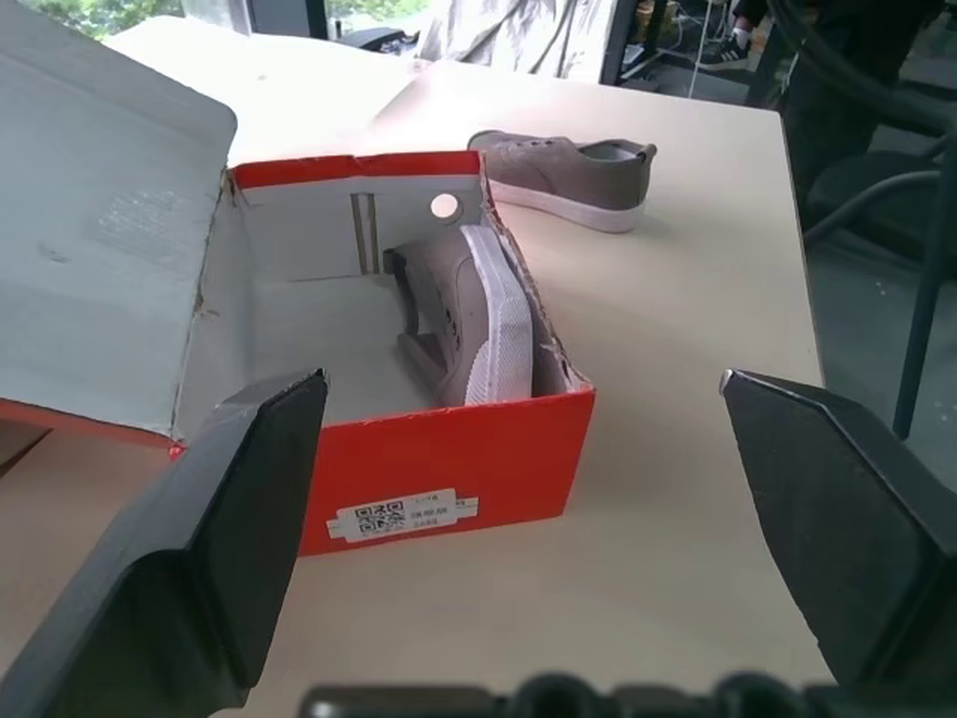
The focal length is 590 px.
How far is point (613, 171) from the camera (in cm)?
41.3
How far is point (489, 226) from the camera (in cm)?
29.4
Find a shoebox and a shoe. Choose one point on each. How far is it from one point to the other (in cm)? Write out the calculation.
Shoebox: pixel (171, 280), depth ≈ 22.8 cm
Shoe: pixel (592, 186), depth ≈ 42.3 cm
Offset across the image ≈ 22.3 cm
Depth offset = 42.3 - 22.8 = 19.5 cm
Straight-line distance = √(offset across the image² + depth offset²) = √(22.3² + 19.5²) = 29.6 cm
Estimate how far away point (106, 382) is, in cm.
18.3
